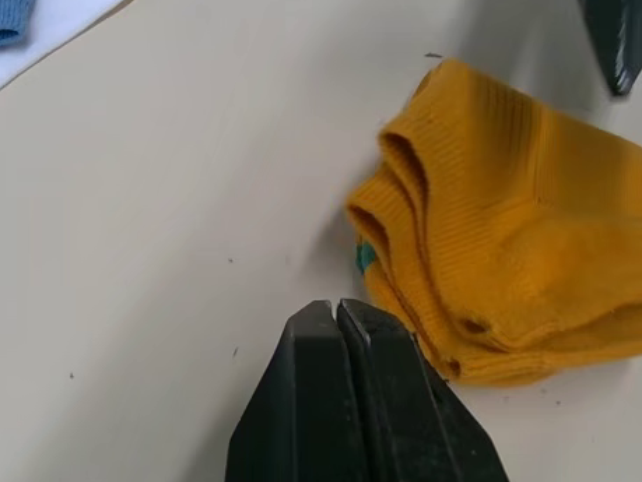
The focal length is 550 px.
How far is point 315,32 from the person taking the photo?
22.8cm

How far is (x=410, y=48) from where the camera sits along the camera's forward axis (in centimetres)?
22.8

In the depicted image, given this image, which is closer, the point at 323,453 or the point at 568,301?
the point at 323,453

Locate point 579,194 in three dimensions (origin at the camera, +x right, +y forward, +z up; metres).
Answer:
(0.072, 0.161, 0.013)

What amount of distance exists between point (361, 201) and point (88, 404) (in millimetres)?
88

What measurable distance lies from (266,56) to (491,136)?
103mm

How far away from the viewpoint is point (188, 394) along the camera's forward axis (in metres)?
0.144

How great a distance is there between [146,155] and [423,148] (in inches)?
3.80

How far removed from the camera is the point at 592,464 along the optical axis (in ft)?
0.483

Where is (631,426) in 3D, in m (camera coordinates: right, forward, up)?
(0.084, 0.154, -0.051)

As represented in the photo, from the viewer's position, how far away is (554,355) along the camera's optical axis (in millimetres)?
125

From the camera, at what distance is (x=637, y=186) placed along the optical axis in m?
0.172

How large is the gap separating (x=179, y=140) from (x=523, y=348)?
129 millimetres

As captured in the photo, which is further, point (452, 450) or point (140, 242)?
point (140, 242)

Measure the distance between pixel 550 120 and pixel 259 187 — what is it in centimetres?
9.0

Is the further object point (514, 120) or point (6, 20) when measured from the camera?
point (6, 20)

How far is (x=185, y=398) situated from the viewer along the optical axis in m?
0.144

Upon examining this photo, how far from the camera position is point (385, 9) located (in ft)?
0.788

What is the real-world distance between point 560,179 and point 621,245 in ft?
0.099

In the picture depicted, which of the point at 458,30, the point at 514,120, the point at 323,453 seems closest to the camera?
the point at 323,453

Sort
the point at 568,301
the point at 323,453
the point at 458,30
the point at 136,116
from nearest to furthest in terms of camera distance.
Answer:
the point at 323,453 < the point at 568,301 < the point at 136,116 < the point at 458,30

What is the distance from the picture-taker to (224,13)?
9.10 inches

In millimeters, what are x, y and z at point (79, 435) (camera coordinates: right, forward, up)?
(-61, 135, -49)
